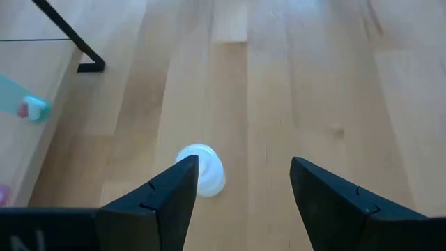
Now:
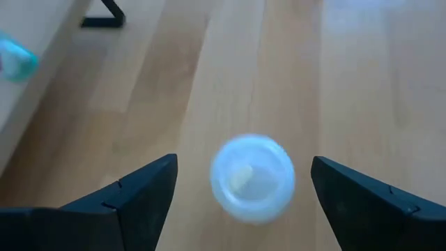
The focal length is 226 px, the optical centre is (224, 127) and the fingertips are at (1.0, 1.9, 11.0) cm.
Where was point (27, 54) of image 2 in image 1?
[44, 103]
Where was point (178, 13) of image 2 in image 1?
[146, 58]
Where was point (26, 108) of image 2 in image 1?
[46, 141]
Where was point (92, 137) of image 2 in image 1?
[90, 156]
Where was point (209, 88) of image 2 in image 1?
[173, 114]
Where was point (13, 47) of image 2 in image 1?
[35, 100]
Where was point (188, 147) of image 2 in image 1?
[162, 158]
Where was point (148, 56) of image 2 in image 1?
[126, 92]
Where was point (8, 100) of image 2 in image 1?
[33, 137]
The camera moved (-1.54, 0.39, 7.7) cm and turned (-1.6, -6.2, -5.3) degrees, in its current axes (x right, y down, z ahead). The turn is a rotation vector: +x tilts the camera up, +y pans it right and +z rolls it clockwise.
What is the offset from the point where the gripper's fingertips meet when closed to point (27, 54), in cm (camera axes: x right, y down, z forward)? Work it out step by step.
Match in image 1: (44, 103)
Lens distortion: small
With the camera's turn undone = (44, 103) rotated by (1.6, 6.2, 5.3) degrees = (83, 84)
Disparity in x = 83 − 27 = 56 px
Pixels from centre = 83 − 224 = -141 px
Depth = (focal length × move right − pixels from centre × move ahead) / disparity = (226 × (-1.54) − (-141) × 7.7) / 56 = (-348.04 − (-1085.7)) / 56 = 737.66 / 56 = 13.2 cm
Right of the camera ≈ -11.7 cm
Down from the camera ≈ -4.3 cm
Offset = (right, down, depth) − fingertips = (-11.7, -4.3, 13.2) − (1.0, 1.9, 11.0) = (-12.7, -6.2, 2.2) cm
Between the fingers? no
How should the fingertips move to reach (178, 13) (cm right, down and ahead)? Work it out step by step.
Match in image 1: (146, 58)
Lens distortion: small
With the camera's turn undone = (146, 58) rotated by (1.6, 6.2, 5.3) degrees = (179, 47)
Disparity in y = 47 − 13 = 34 px
Pixels from centre = 47 − 127 = -80 px
Depth = (focal length × move down − pixels from centre × move ahead) / disparity = (226 × 0.39 − (-80) × 7.7) / 34 = (88.14 − (-616)) / 34 = 704.14 / 34 = 20.7 cm
Right of the camera = (x − centre x) × depth / focal length = (178 − 224) × 20.7 / 226 = -4.2 cm
Down from the camera = (y − centre y) × depth / focal length = (13 − 127) × 20.7 / 226 = -10.4 cm
Offset = (right, down, depth) − fingertips = (-4.2, -10.4, 20.7) − (1.0, 1.9, 11.0) = (-5.2, -12.3, 9.7) cm
Between the fingers? no
